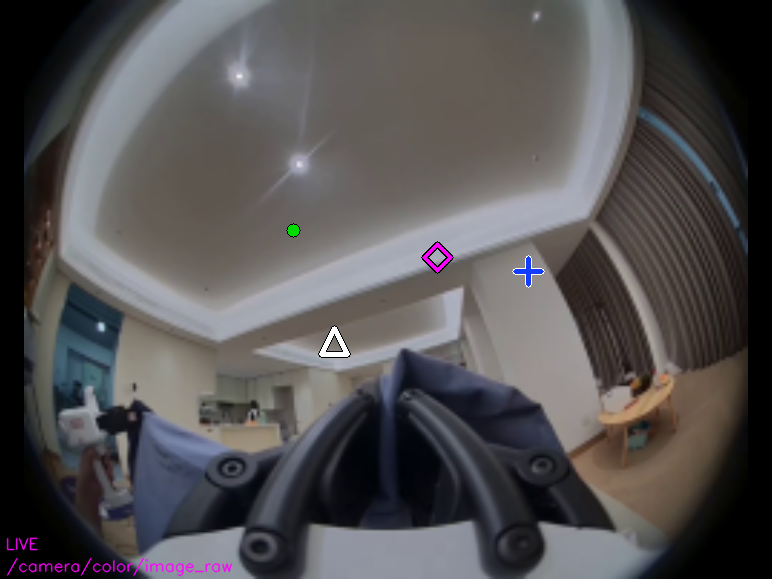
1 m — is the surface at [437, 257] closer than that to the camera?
No

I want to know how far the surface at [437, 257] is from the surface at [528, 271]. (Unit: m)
About 1.04 m

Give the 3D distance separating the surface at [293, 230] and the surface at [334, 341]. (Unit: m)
About 3.33 m

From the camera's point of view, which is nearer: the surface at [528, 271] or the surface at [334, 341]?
The surface at [528, 271]

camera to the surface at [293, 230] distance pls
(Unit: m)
About 1.80 m

